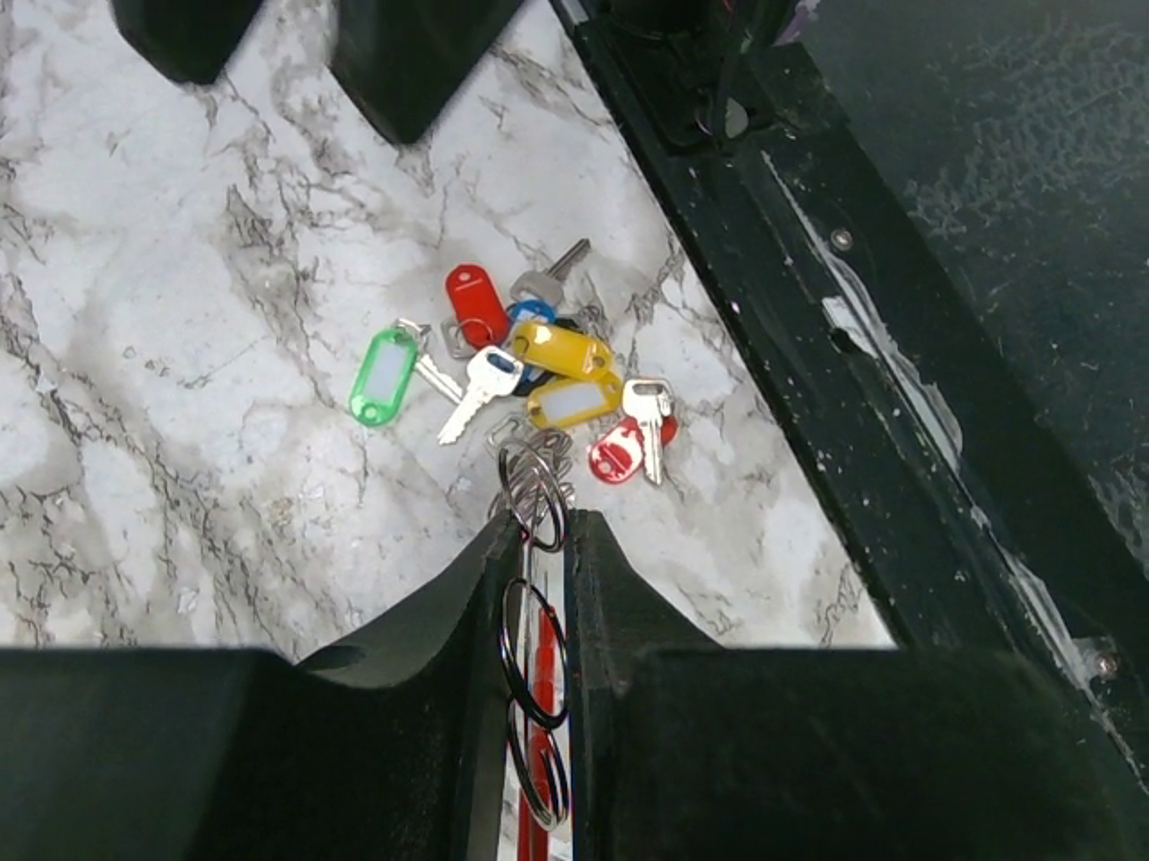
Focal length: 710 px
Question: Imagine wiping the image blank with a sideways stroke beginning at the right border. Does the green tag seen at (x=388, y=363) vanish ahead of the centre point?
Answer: no

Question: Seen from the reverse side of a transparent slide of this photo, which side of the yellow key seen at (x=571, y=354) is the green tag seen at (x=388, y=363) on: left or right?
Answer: right

